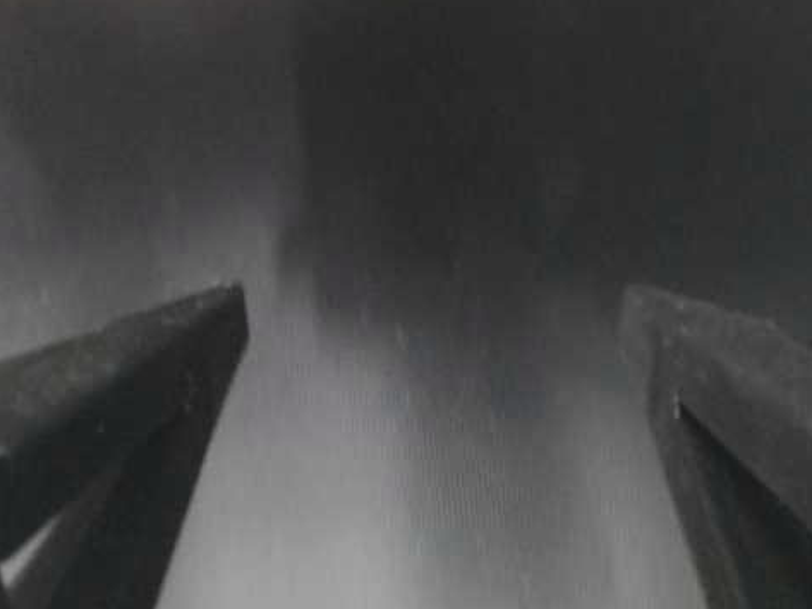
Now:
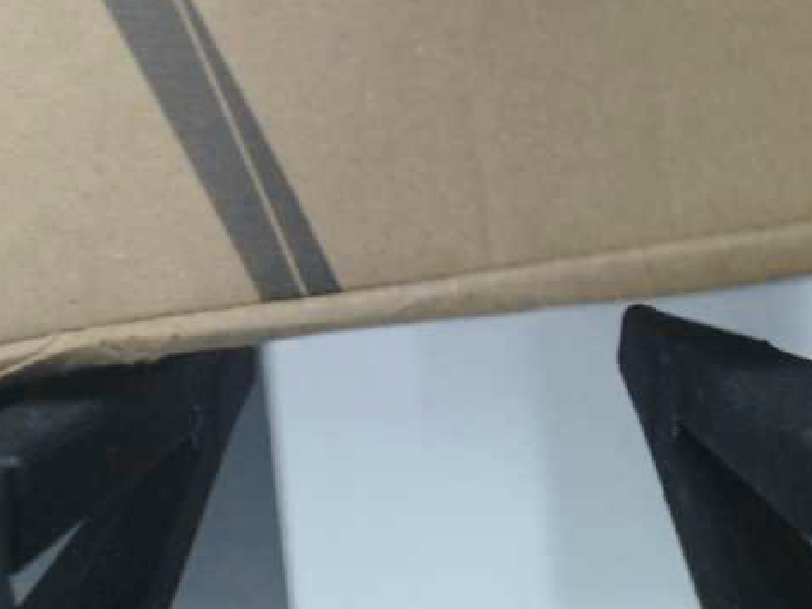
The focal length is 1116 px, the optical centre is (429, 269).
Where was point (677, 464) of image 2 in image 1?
on the gripper
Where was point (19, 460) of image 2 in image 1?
on the gripper
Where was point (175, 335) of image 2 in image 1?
moved
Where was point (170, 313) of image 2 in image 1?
moved
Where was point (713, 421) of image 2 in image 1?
on the gripper
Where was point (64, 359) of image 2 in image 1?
moved
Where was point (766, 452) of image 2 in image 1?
on the gripper
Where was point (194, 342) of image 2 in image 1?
moved
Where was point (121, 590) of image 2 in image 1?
on the gripper
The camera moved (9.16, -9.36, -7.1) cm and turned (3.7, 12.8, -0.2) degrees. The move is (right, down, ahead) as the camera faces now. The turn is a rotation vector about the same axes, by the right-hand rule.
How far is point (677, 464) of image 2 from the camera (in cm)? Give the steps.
In image 1: it moves with the camera, so can't triangulate
Depth ~ 13.1 cm
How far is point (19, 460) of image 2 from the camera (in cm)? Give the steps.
In image 1: it moves with the camera, so can't triangulate
Depth ~ 8.9 cm
